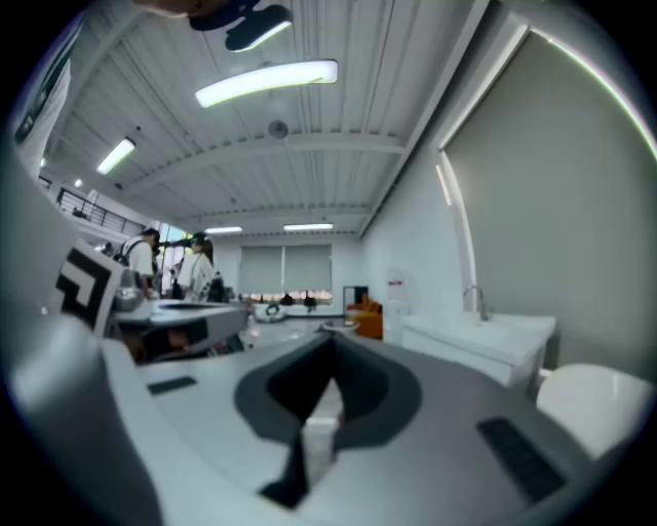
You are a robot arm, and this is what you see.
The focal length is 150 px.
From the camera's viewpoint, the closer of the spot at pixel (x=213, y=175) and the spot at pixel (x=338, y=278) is the spot at pixel (x=213, y=175).
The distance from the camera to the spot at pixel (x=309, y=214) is 338cm.
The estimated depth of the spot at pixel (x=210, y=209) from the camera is 309cm.
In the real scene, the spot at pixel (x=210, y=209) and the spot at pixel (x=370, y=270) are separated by 439cm, point to point.
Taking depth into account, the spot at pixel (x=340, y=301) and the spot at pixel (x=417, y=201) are 358cm apart.
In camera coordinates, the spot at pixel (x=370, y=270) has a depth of 414cm.
